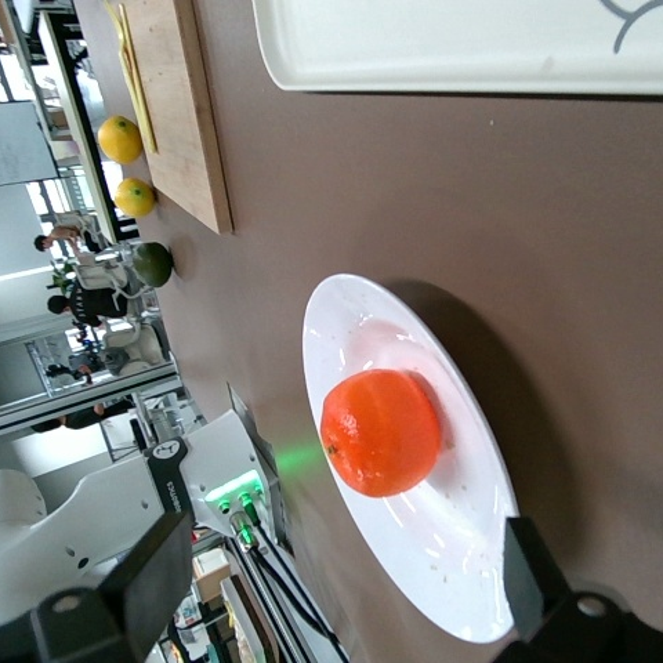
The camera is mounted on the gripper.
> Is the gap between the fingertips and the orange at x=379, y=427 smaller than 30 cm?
Yes
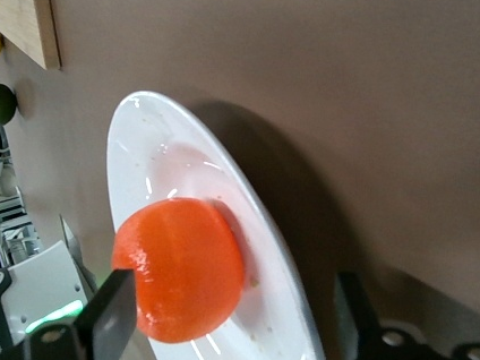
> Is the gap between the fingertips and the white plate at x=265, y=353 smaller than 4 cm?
No
